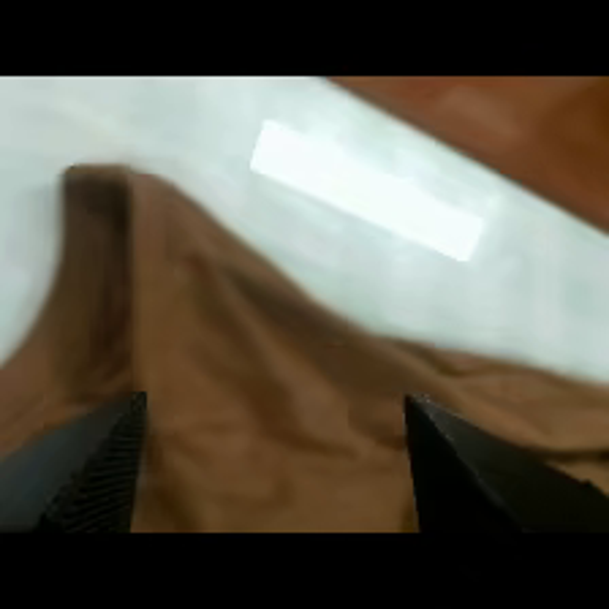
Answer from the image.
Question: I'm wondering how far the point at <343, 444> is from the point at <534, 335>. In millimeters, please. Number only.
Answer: 217

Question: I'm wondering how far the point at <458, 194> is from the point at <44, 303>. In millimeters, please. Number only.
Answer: 331

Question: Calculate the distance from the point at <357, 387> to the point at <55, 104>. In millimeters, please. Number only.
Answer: 241

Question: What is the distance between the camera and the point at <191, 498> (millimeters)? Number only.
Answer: 341

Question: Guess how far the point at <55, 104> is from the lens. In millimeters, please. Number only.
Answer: 351

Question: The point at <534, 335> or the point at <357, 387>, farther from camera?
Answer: point at <534, 335>

